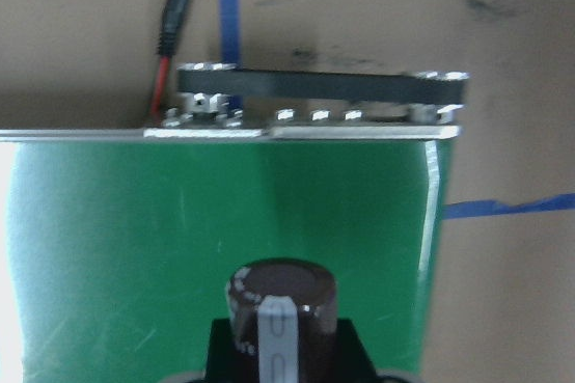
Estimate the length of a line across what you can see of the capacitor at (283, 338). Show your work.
Actual size ≈ 2.8 cm
Endpoints: (234, 338), (335, 338)
Size in pixels = 335 − 234 = 101 px
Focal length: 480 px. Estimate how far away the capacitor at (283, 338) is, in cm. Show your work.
Depth = focal length × actual size ÷ size in pixels = 480 × 2.8 ÷ 101 = 13.3 cm
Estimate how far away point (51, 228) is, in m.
0.231
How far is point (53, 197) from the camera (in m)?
0.227
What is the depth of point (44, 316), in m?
0.241
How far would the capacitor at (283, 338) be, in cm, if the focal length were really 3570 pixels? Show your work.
Depth = focal length × actual size ÷ size in pixels = 3570 × 2.8 ÷ 101 = 99.0 cm
